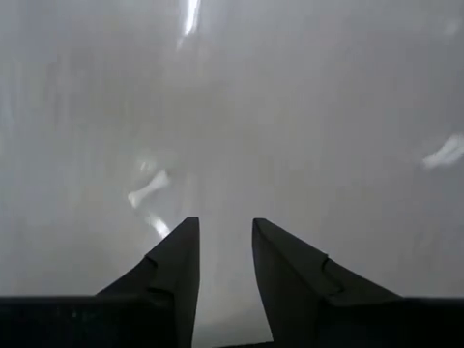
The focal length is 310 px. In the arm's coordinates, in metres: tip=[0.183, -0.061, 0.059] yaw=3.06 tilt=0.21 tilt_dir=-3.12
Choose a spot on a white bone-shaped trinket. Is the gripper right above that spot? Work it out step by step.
White bone-shaped trinket: pixel (148, 189)
Where the gripper would land: (193, 175)
Error right in the image ~ -0.025 m
Error up in the image ~ -0.006 m
Image right, in the arm's axes = (cos(yaw), sin(yaw)) = (cos(3.06), sin(3.06)) = (-0.997, 0.082)
Image up, in the arm's axes = (-sin(yaw), cos(yaw)) = (-0.082, -0.997)
Move = error right * image right + error up * image up = -0.025 * (-0.997, 0.082) + (-0.006) * (-0.082, -0.997) = (0.025, 0.004) m
Goal = tip + move = (0.183, -0.061) + (0.025, 0.004) = (0.208, -0.057) m
Distance to move = sqrt(0.025**2 + 0.004**2) = 0.025 m
Lined up (within 0.02 m)? 0.025 >= 0.02, so no
